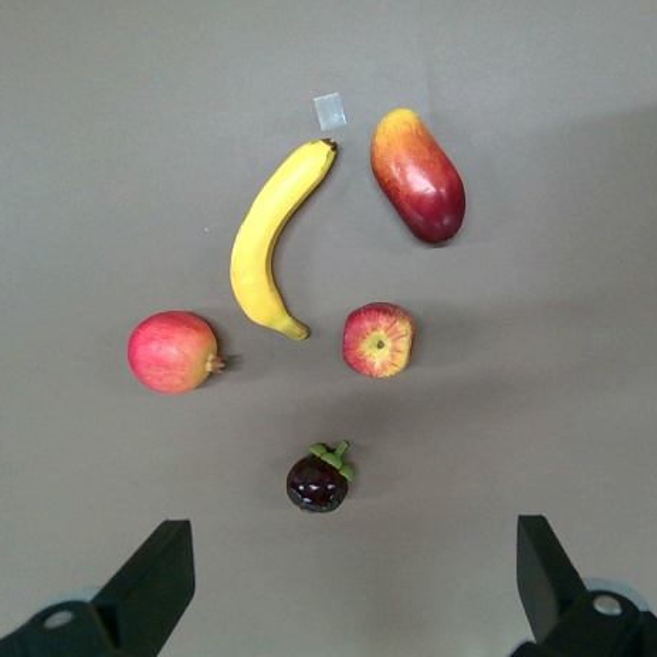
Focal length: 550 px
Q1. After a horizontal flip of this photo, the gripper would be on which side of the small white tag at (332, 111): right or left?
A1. Left.

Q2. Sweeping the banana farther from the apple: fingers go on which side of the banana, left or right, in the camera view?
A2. Right.

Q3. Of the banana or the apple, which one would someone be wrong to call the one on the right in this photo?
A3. The banana.

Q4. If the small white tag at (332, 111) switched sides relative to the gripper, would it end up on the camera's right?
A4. Yes.

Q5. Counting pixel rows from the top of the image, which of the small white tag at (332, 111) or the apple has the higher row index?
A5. The apple.

